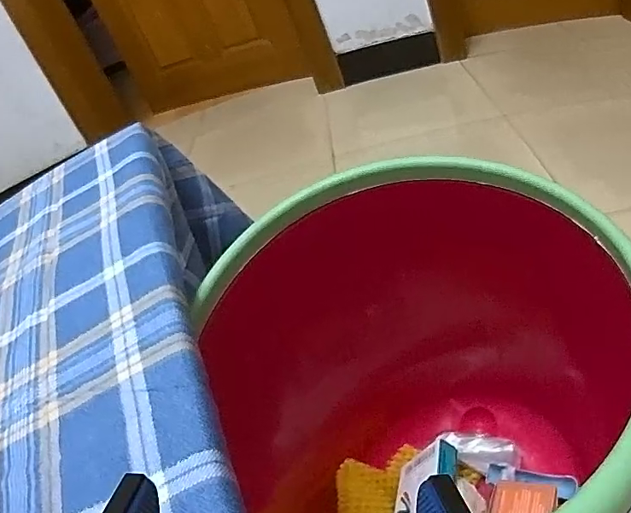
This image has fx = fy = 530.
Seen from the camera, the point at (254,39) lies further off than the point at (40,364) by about 168.9 cm.
